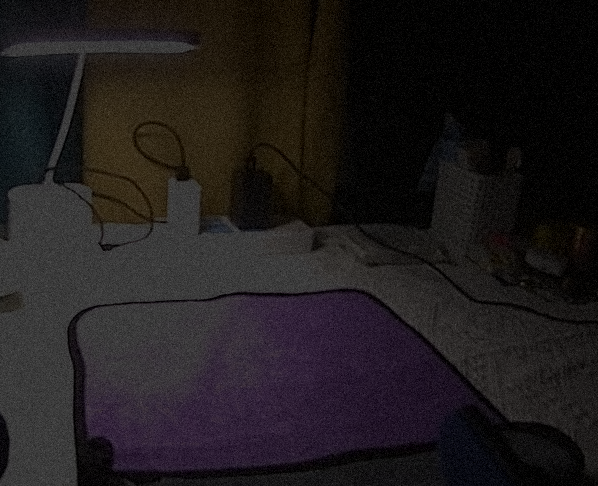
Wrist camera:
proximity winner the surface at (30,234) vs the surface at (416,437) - the surface at (416,437)
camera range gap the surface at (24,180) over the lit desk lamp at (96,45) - 17.9 cm
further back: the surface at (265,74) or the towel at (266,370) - the surface at (265,74)
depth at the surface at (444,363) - 42.1 cm
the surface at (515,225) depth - 70.3 cm
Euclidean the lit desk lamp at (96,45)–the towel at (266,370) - 27.7 cm
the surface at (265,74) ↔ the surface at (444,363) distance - 38.1 cm
